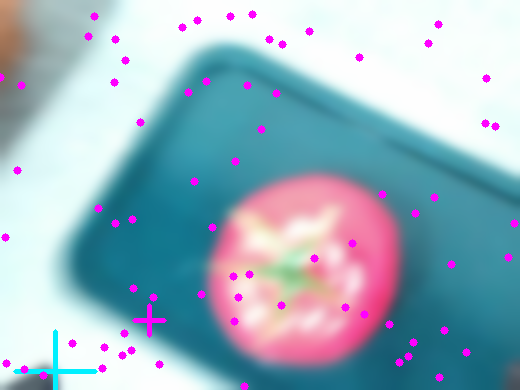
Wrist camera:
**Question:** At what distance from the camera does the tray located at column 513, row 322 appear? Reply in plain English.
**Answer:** Depth: 0.278 meters.

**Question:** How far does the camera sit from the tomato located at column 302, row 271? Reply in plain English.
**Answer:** Roughly 0.232 meters.

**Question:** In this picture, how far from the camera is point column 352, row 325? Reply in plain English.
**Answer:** The camera is 0.230 meters from point column 352, row 325.

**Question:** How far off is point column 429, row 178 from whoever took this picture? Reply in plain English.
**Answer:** It's 0.306 meters away.

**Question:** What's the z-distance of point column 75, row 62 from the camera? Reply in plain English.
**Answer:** 0.354 meters or so.

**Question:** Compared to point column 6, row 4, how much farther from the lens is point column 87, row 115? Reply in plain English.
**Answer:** That's about 0.047 meters.

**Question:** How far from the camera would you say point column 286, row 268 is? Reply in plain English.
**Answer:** Its depth is about 0.233 meters.

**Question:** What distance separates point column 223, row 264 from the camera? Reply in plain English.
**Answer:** The camera is 0.245 meters from point column 223, row 264.

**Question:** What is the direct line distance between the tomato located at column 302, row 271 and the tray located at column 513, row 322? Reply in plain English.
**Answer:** I get 0.116 meters.

